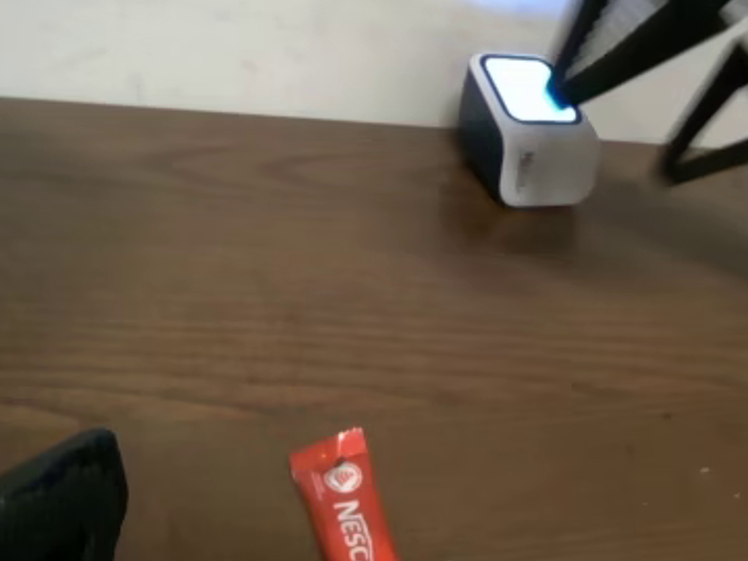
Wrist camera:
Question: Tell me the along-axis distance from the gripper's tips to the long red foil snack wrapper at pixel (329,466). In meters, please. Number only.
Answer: 0.142

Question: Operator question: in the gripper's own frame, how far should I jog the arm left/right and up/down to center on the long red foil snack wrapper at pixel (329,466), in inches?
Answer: 1.9 to the left / 5.7 down

